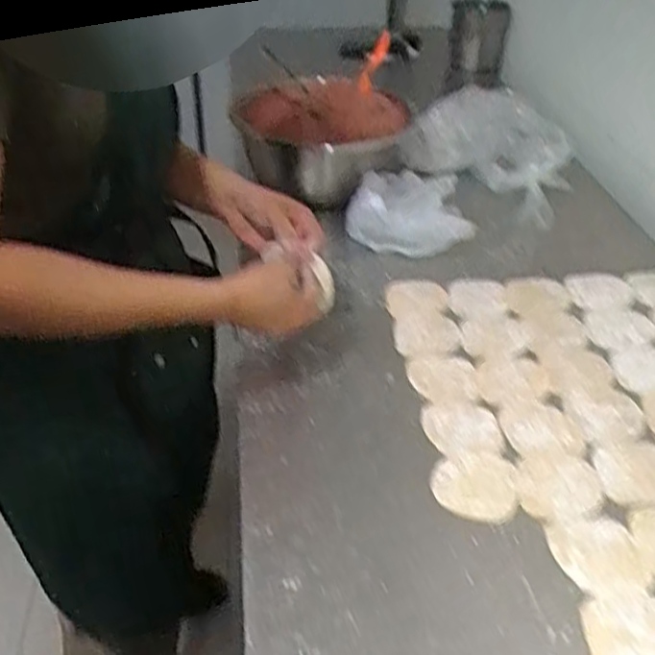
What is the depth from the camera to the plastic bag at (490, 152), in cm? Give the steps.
Edge pixels: (416, 117), (569, 190)
Real size across the view ~ 26.7 cm
Apparent size = sqrt((569 - 416)**2 + (190 - 117)**2) = 170 px
Focal length ~ 700 px
Distance = focal length * real size / apparent size = 700 * 26.7 / 170 = 109.9 cm
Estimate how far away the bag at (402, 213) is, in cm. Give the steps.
Edge pixels: (345, 213), (476, 227)
Real size across the view ~ 18.1 cm
Apparent size = sqrt((476 - 345)**2 + (227 - 213)**2) = 132 px
Distance = focal length * real size / apparent size = 700 * 18.1 / 132 = 96.0 cm
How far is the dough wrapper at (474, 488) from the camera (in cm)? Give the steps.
Edge pixels: (430, 488), (516, 488)
Real size across the view ~ 8.1 cm
Apparent size = 516 - 430 = 86 px
Distance = focal length * real size / apparent size = 700 * 8.1 / 86 = 65.9 cm
